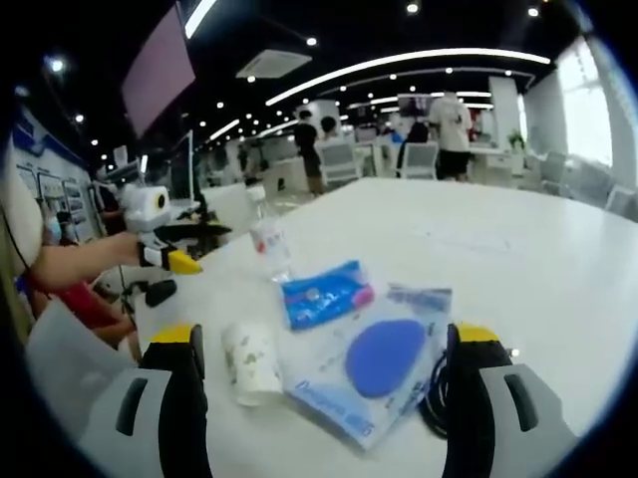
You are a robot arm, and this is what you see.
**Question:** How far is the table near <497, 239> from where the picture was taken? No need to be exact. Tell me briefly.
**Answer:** The table near <497, 239> sits about 14 in away.

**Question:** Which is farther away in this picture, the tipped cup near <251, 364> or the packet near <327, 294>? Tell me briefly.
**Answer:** That's the packet.

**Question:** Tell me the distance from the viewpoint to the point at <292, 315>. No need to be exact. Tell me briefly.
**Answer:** About 11 in from the camera.

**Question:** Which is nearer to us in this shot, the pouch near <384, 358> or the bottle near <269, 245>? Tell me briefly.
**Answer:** Going with the pouch.

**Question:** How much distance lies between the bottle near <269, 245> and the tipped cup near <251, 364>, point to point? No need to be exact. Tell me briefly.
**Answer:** That's roughly 9 in.

